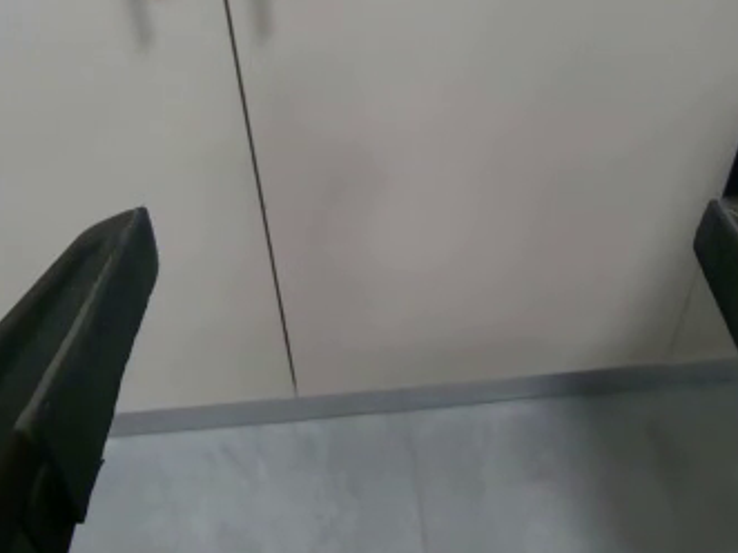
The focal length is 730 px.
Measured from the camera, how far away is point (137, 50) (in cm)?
49.5

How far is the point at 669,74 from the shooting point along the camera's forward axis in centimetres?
54.9

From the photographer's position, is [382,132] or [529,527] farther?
[529,527]

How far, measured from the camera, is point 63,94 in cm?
51.2

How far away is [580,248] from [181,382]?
0.408 meters

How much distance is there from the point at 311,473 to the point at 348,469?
42mm

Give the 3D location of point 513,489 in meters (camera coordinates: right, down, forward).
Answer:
(0.157, 0.230, 0.794)

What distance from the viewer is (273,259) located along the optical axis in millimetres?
637

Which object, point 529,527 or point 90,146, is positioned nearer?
point 90,146

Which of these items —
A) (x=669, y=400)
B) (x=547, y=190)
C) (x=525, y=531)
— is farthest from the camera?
(x=669, y=400)

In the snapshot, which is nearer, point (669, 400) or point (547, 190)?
point (547, 190)

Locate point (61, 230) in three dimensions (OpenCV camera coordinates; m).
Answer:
(-0.249, -0.037, 0.593)

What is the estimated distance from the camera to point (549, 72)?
53.7 cm

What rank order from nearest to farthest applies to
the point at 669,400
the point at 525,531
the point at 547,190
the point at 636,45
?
the point at 636,45, the point at 547,190, the point at 525,531, the point at 669,400

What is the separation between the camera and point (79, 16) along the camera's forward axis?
0.475 meters

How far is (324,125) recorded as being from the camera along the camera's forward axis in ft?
1.802

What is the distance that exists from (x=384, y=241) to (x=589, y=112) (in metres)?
0.199

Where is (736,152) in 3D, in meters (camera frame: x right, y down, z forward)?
(0.312, -0.105, 0.613)

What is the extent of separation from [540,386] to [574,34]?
1.541 ft

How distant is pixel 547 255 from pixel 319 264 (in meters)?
0.207

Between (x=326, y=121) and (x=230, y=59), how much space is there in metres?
0.084

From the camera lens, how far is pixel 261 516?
0.781 m

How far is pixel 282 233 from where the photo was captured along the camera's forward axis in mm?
615
